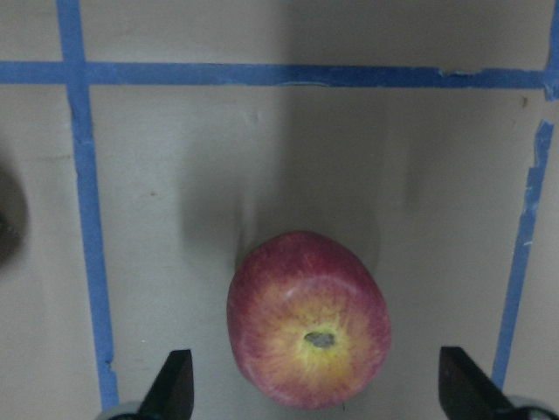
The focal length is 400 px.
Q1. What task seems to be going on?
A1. Possibly picking up the apple

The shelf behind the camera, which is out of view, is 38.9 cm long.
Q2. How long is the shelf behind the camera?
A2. 38.9 cm

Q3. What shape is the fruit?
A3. Roughly round

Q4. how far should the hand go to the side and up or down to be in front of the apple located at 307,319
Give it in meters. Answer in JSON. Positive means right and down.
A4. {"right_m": -0.002, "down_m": -0.013}

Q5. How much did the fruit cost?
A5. Can't tell from the photo

